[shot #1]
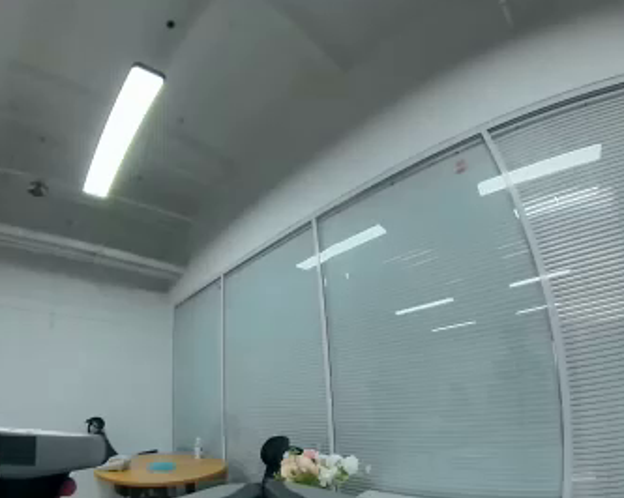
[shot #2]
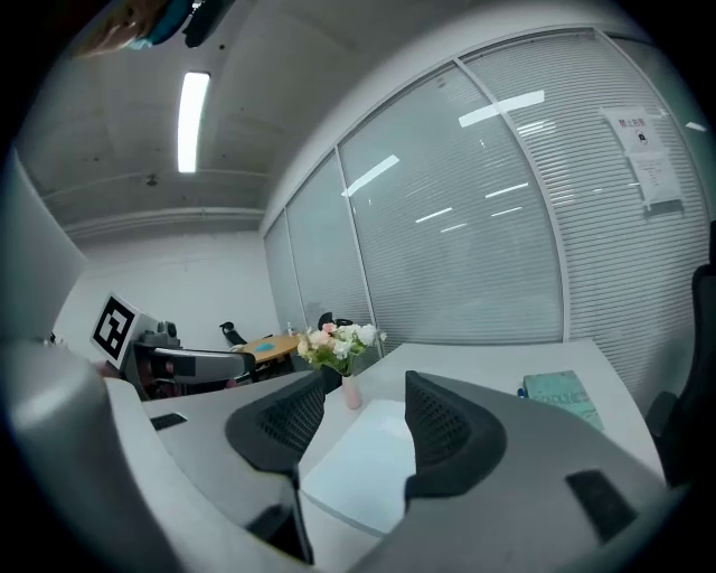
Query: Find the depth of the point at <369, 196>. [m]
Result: 1.18 m from the camera.
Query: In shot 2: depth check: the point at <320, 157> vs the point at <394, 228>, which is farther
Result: The point at <320, 157> is the farther one.
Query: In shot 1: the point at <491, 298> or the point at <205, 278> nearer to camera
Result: the point at <491, 298>
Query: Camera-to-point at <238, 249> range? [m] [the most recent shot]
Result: 2.94 m or so.
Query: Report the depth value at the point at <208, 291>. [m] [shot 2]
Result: I'd estimate 2.50 m.
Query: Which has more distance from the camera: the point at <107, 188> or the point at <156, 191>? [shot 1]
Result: The point at <156, 191> sits farther back.
